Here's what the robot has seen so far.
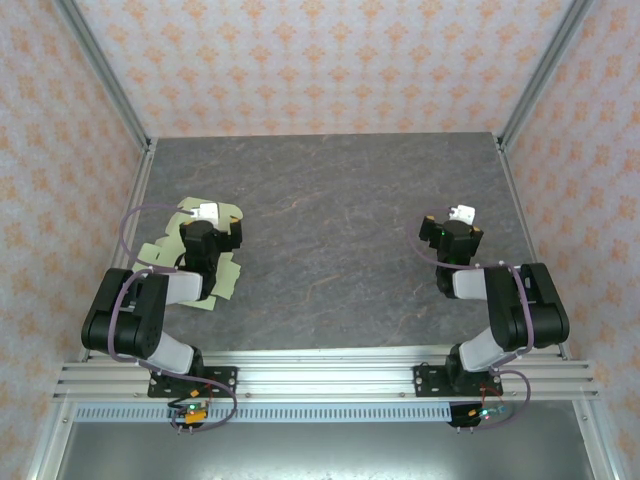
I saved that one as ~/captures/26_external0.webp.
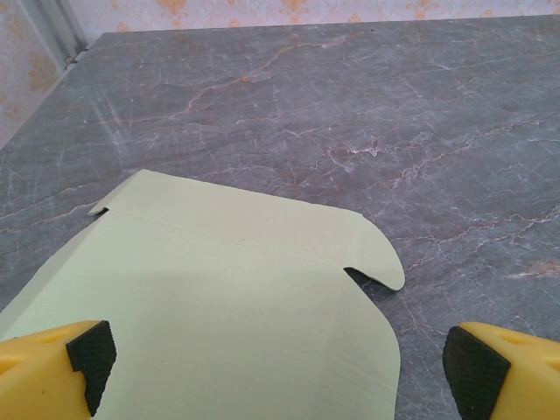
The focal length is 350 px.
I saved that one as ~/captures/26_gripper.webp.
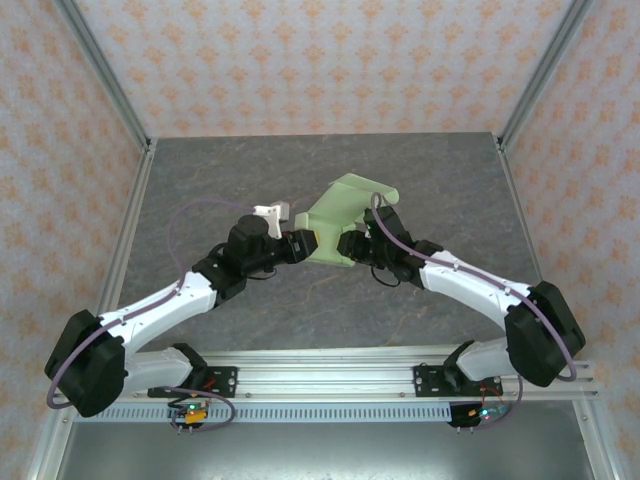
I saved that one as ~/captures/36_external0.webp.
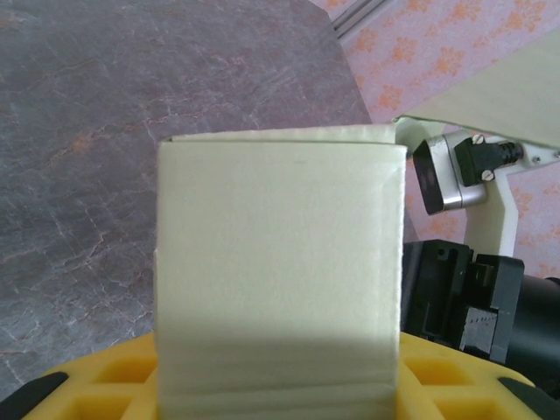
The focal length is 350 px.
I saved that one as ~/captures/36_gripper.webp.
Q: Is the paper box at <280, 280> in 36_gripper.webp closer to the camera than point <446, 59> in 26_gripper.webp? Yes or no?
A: Yes
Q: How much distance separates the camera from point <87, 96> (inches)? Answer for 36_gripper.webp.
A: ~10.8 in
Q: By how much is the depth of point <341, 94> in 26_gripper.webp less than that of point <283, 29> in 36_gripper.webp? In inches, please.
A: 10.3 in
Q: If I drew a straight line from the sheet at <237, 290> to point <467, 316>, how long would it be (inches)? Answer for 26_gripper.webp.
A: ~4.6 in
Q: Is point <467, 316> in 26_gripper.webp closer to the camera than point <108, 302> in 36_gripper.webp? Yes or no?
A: Yes
